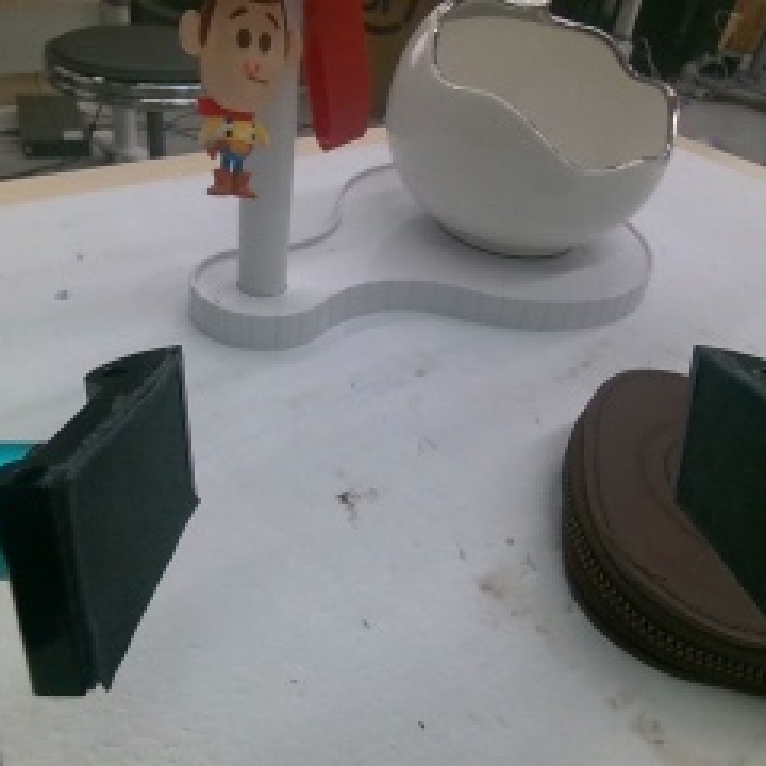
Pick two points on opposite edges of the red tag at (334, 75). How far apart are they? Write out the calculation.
Real size ≈ 2.1 cm
Edge pixels: (307, 75), (368, 75)
Size in pixels = 368 − 307 = 61 px
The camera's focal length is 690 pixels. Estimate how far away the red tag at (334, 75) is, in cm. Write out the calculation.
Depth = focal length × real size / size in pixels = 690 × 2.1 / 61 = 23.8 cm
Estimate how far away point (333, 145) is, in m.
0.26
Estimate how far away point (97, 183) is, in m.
0.38
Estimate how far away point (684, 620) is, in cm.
16.8
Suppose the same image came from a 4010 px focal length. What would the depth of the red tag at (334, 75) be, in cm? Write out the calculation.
Depth = focal length × real size / size in pixels = 4010 × 2.1 / 61 = 138.0 cm
